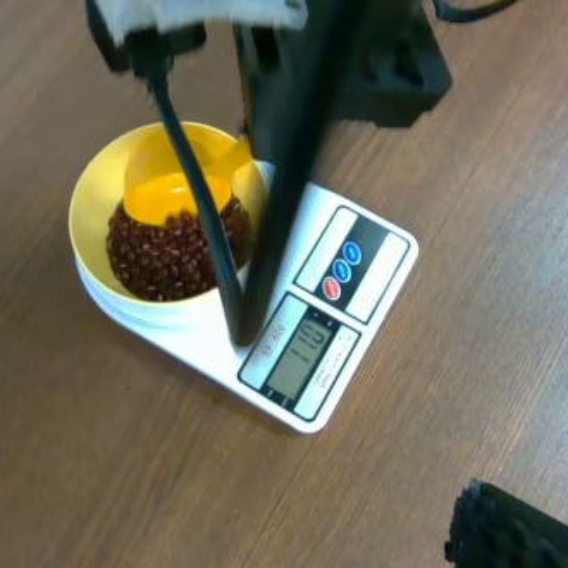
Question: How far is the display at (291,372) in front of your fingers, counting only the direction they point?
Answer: The display at (291,372) is 231 mm ahead.

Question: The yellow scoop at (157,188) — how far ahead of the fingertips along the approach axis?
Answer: Around 267 mm forward.

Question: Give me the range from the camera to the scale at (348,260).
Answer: About 373 mm from the camera.

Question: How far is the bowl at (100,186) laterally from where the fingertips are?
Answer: Roughly 66 mm left.

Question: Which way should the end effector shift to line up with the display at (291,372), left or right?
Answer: It's right for the display at (291,372).

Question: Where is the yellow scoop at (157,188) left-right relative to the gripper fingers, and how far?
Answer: For the yellow scoop at (157,188): 27 mm left.

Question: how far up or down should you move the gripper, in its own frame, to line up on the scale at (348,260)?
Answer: It's 62 mm down in the gripper's frame.

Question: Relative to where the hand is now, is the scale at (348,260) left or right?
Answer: Right, as far as I can tell.

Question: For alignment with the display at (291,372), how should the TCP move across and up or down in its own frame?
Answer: Move 57 mm right and 119 mm down.

